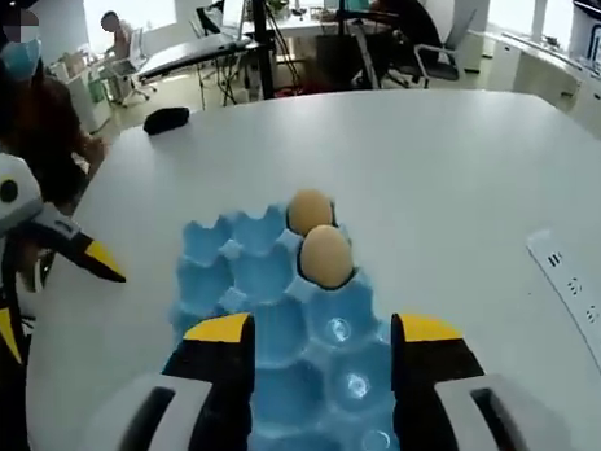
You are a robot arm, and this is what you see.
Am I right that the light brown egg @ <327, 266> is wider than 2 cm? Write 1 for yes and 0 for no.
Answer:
1
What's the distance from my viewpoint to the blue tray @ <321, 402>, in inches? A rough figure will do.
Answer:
about 5 in
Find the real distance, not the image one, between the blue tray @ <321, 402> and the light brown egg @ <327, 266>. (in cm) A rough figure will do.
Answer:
about 9 cm
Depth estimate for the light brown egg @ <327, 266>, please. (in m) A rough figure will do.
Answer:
about 0.19 m
